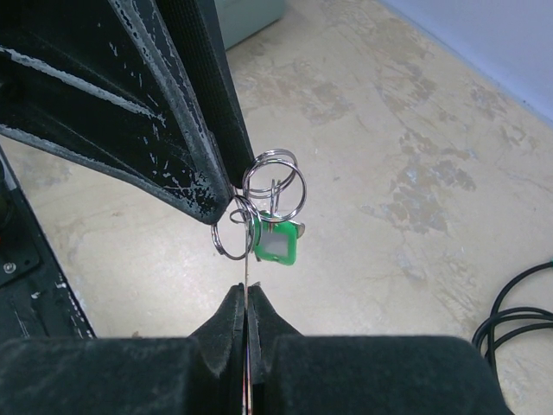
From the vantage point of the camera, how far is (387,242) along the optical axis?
495 millimetres

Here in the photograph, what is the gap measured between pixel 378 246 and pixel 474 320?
0.450 feet

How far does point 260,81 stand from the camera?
0.62 m

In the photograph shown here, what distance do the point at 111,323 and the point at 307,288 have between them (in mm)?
237

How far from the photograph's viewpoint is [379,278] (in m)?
0.47

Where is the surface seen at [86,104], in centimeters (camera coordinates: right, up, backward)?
(-5.5, 3.0, -10.6)

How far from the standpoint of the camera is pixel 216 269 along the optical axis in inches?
18.32

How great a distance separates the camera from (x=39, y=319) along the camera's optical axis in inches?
16.49

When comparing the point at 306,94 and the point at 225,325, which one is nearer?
the point at 225,325

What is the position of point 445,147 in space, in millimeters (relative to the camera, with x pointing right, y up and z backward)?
(249, 89, -574)

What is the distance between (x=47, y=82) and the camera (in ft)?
0.34

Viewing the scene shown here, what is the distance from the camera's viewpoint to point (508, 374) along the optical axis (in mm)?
429

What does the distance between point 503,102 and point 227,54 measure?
0.46 m

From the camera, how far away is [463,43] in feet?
2.21

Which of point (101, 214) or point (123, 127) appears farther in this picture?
point (101, 214)

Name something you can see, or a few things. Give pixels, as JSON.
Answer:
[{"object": "green-headed key", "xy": [276, 241]}]

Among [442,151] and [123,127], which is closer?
[123,127]

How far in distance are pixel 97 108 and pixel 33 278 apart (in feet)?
1.42
